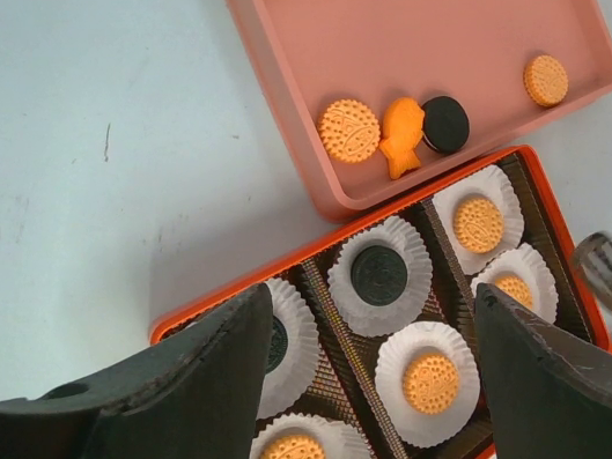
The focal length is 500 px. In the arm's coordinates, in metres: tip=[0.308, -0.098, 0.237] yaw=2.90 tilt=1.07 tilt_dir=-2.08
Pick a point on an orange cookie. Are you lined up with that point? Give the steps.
Orange cookie: at (348, 121)
Going straight down, the gripper lands at: (236, 296)
Error right in the picture ≈ 0.072 m
Error up in the picture ≈ 0.128 m
Picture right, in the arm's axes = (cos(yaw), sin(yaw)) = (cos(2.90), sin(2.90)) = (-0.971, 0.239)
Picture up, in the arm's axes = (-sin(yaw), cos(yaw)) = (-0.239, -0.971)
Move = error right × picture right + error up × picture up = 0.072 × (-0.971, 0.239) + 0.128 × (-0.239, -0.971) = (-0.101, -0.107) m
Goal = tip + move = (0.308, -0.098) + (-0.101, -0.107) = (0.207, -0.205) m
Distance to move = √((-0.101)² + (-0.107)²) = 0.147 m
Lined up (within 0.02 m)? 0.147 ≥ 0.02, so no
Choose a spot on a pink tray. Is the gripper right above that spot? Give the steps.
Pink tray: at (420, 30)
Going straight down, the gripper lands at: (236, 296)
Error right in the picture ≈ 0.142 m
Error up in the picture ≈ 0.222 m
Picture right, in the arm's axes = (cos(yaw), sin(yaw)) = (cos(2.90), sin(2.90)) = (-0.971, 0.239)
Picture up, in the arm's axes = (-sin(yaw), cos(yaw)) = (-0.239, -0.971)
Move = error right × picture right + error up × picture up = 0.142 × (-0.971, 0.239) + 0.222 × (-0.239, -0.971) = (-0.191, -0.182) m
Goal = tip + move = (0.308, -0.098) + (-0.191, -0.182) = (0.117, -0.280) m
Distance to move = √((-0.191)² + (-0.182)²) = 0.264 m
Lined up (within 0.02 m)? 0.264 ≥ 0.02, so no
